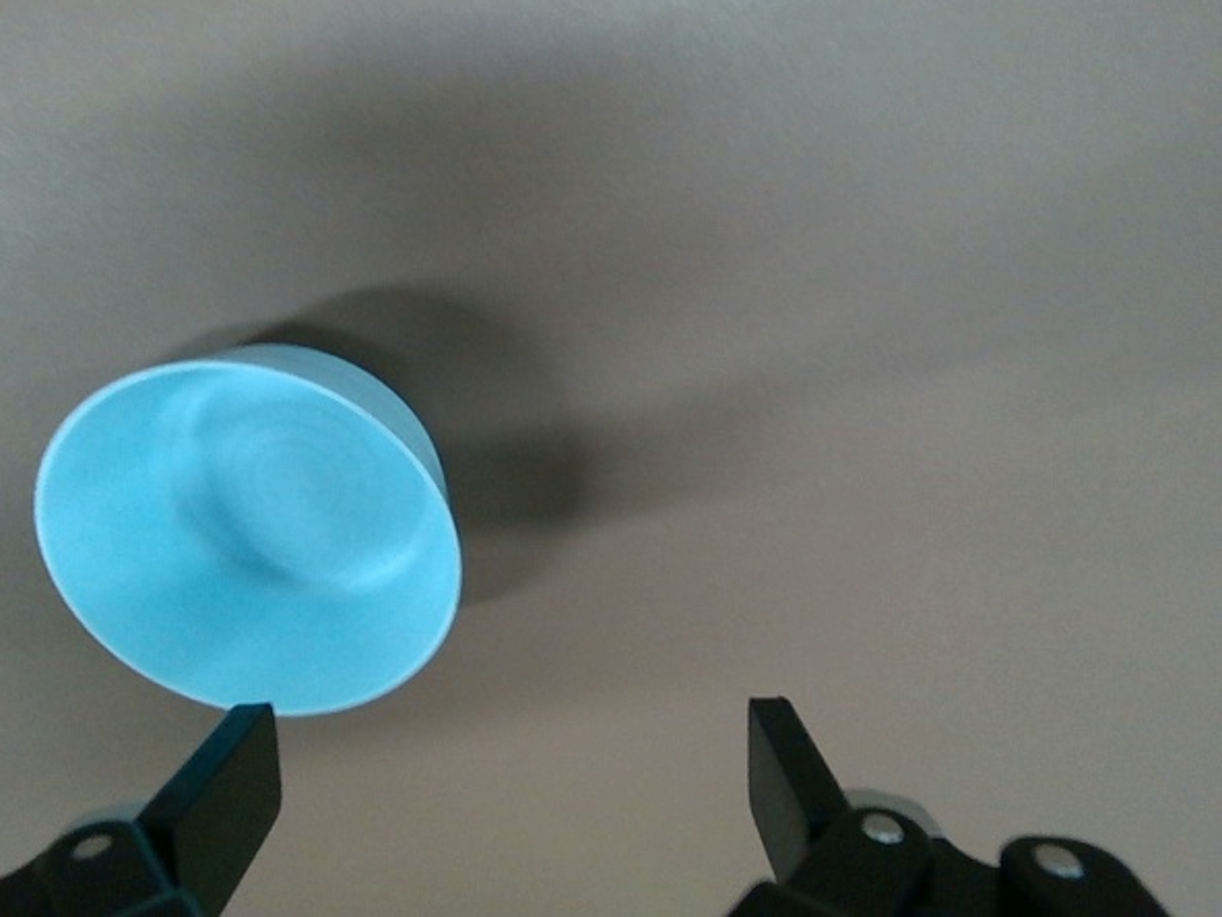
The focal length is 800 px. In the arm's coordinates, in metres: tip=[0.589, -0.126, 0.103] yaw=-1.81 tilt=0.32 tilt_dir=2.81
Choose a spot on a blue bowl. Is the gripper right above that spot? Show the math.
Blue bowl: at (242, 533)
Spot straight below the gripper: (540, 457)
Gap right in the picture ≈ -0.105 m
Gap up in the picture ≈ -0.028 m
Picture right, in the arm's axes = (cos(yaw), sin(yaw)) = (cos(-1.81), sin(-1.81)) = (-0.237, -0.972)
Picture up, in the arm's axes = (-sin(yaw), cos(yaw)) = (0.972, -0.237)
Move = gap right × picture right + gap up × picture up = -0.105 × (-0.237, -0.972) + (-0.028) × (0.972, -0.237) = (-0.002, 0.109) m
New position = tip + move = (0.589, -0.126) + (-0.002, 0.109) = (0.587, -0.017) m
Distance to move = √((-0.002)² + 0.109²) = 0.109 m
Lined up (within 0.02 m)? 0.109 ≥ 0.02, so no
